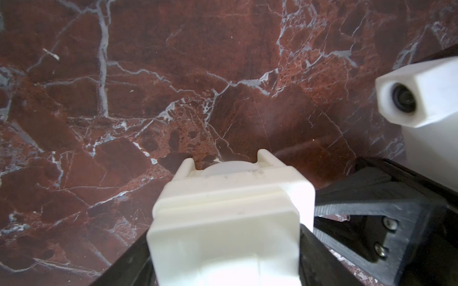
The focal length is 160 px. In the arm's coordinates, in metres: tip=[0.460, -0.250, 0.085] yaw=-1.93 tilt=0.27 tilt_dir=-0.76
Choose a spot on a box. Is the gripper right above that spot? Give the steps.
Box: at (223, 210)
Going straight down, the gripper lands at: (228, 233)
Offset right in the image ≈ -0.004 m
Offset up in the image ≈ 0.022 m
Image right, in the arm's axes = (cos(yaw), sin(yaw)) = (cos(-1.93), sin(-1.93)) = (-0.352, -0.936)
Image up, in the arm's axes = (-sin(yaw), cos(yaw)) = (0.936, -0.352)
Move = offset right × image right + offset up × image up = -0.004 × (-0.352, -0.936) + 0.022 × (0.936, -0.352) = (0.022, -0.004) m
New position = tip + move = (0.460, -0.250) + (0.022, -0.004) = (0.482, -0.254) m
Distance to move = √(0.022² + (-0.004)²) = 0.022 m
Lined up (within 0.02 m)? 0.022 ≥ 0.02, so no
